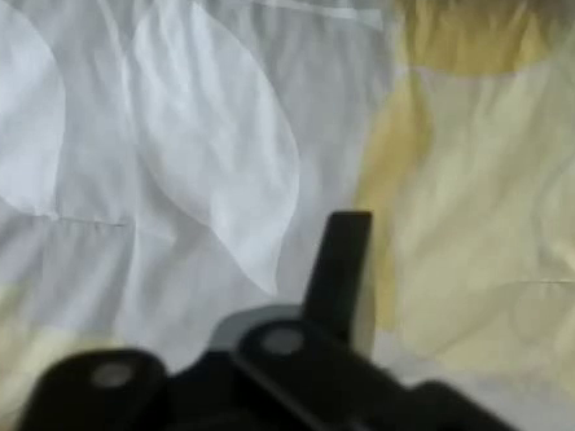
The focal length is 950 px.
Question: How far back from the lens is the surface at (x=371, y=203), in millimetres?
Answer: 590 millimetres

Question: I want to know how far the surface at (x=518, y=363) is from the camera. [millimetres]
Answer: 627 millimetres

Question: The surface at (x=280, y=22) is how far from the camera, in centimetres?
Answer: 57 centimetres

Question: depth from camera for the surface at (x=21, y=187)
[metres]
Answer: 0.60 metres

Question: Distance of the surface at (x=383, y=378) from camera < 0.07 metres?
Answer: no

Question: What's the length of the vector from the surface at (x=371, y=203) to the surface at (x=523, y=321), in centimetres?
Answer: 13 centimetres

